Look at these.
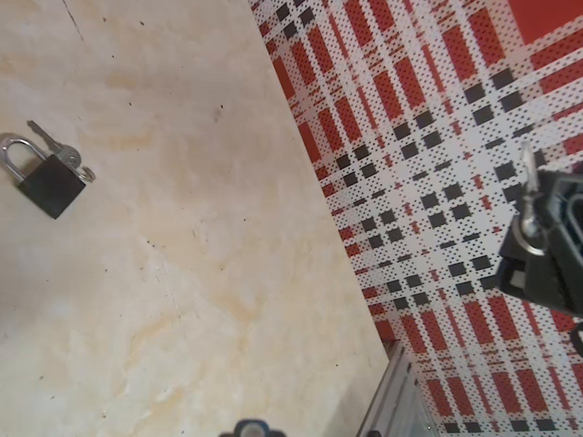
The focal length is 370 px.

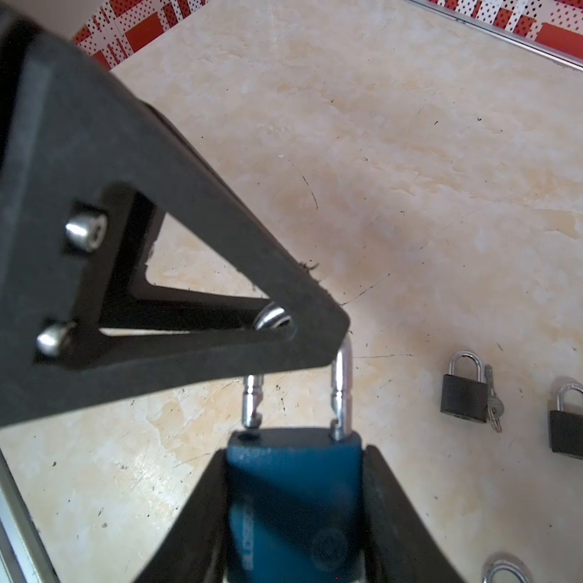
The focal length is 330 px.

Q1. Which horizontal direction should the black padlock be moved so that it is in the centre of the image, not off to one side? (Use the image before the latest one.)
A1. right

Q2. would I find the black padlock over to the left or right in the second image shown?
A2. right

